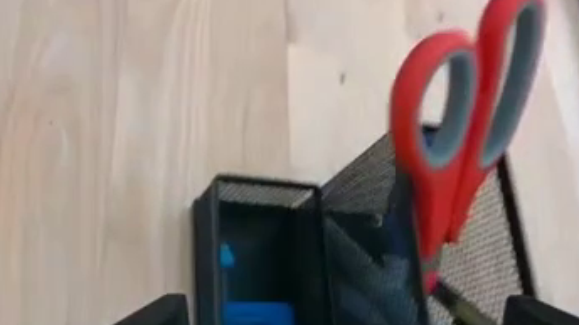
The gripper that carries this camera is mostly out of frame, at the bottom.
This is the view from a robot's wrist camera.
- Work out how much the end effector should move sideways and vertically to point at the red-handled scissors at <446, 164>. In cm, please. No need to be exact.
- Relative to where the gripper currently aims, the red-handled scissors at <446, 164> lie 4 cm right and 1 cm up.
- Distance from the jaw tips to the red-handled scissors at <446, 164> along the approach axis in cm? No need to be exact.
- The axial distance from the jaws to the red-handled scissors at <446, 164> is 9 cm.
